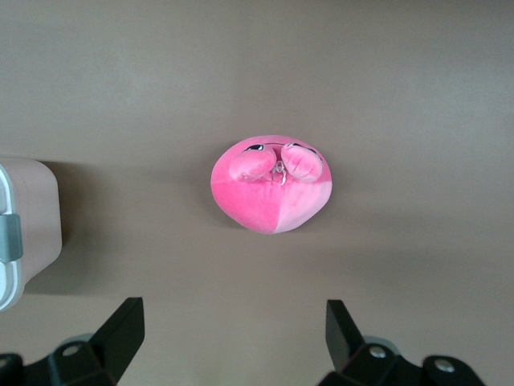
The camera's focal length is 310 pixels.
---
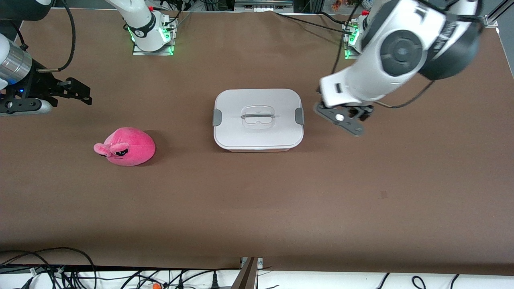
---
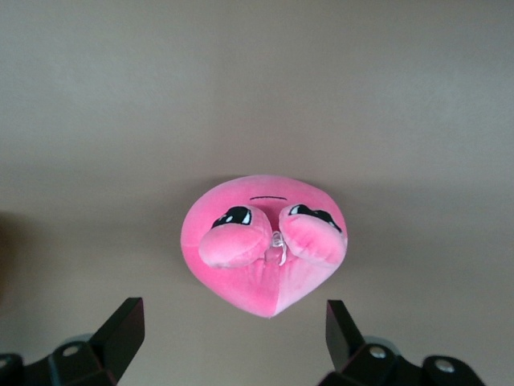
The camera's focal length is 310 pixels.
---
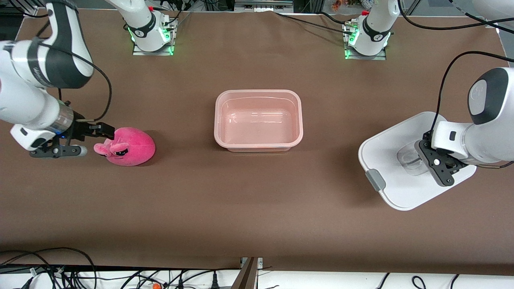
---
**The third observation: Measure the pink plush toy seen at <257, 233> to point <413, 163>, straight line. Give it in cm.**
Looks like 27.9 cm.

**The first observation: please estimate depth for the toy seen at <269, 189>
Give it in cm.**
Close to 39.8 cm.

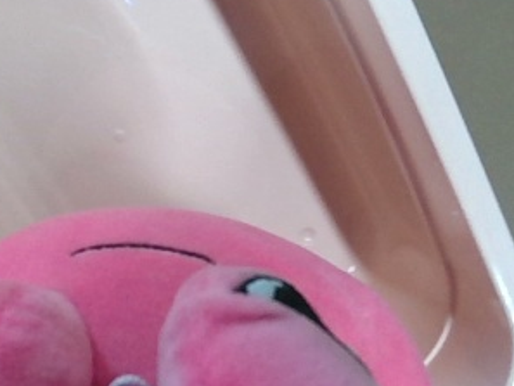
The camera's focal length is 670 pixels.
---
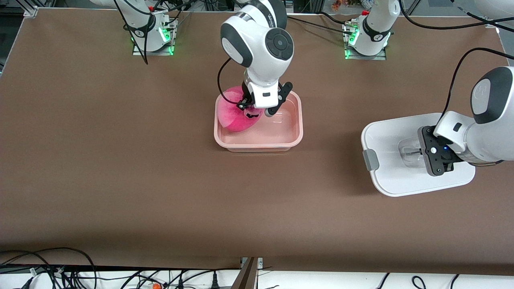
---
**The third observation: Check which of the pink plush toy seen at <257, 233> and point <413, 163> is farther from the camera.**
Farther: point <413, 163>

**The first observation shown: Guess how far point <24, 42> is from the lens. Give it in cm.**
It's roughly 51.3 cm from the lens.

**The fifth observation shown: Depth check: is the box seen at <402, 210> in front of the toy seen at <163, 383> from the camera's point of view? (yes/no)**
No

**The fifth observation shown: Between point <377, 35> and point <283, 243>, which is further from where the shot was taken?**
Point <377, 35> sits farther back.

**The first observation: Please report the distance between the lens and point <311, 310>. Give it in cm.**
Maybe 59.5 cm.

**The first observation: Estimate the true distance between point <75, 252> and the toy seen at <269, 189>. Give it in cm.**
It comes to 41.9 cm.

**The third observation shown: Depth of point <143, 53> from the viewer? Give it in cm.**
About 37.1 cm.

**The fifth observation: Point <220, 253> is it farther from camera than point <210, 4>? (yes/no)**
No

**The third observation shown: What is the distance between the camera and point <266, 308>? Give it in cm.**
Looks like 28.7 cm.

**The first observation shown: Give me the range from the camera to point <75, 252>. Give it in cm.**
Depth: 58.1 cm.

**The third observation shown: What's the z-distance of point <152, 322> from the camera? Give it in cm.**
Roughly 44.5 cm.

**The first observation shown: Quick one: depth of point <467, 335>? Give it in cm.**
Its depth is about 59.9 cm.

